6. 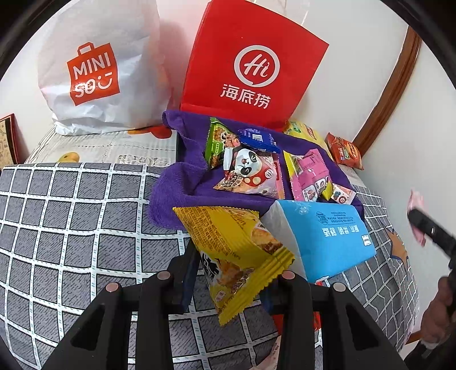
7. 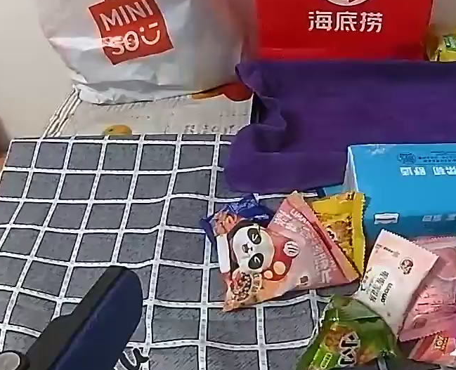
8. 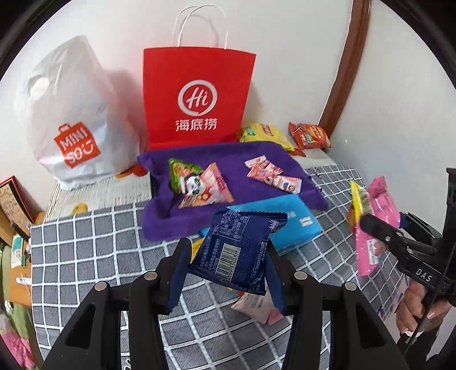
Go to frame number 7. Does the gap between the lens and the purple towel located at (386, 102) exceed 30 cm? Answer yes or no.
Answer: yes
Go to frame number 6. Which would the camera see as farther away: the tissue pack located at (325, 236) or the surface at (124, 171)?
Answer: the surface at (124, 171)
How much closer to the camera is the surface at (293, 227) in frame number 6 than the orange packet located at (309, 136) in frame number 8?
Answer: 42.5 cm
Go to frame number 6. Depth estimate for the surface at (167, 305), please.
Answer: 6.4 cm
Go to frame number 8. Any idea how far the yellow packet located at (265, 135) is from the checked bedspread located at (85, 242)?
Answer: 52.1 cm
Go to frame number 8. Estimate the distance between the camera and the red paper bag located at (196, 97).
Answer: 32.4 cm
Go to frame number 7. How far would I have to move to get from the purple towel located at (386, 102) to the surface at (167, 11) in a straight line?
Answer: 29.3 cm
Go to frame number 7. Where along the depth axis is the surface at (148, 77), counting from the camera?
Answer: 54.7 cm
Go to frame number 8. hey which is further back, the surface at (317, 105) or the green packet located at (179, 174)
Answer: the surface at (317, 105)
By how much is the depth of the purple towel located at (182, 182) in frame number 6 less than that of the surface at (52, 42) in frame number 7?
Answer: 36.1 cm
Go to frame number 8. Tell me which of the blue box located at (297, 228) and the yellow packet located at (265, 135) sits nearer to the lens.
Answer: the blue box
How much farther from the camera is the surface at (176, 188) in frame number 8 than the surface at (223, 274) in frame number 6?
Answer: 23.6 cm
